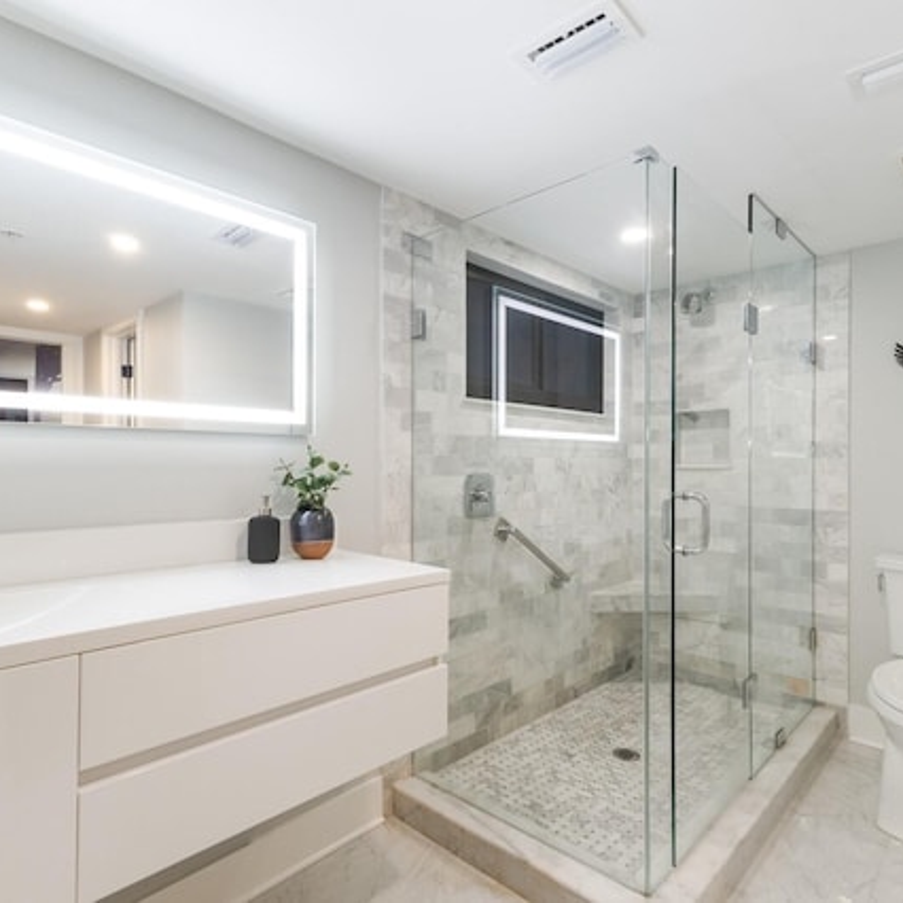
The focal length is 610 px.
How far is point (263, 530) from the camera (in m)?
1.662
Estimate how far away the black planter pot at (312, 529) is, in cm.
172.1
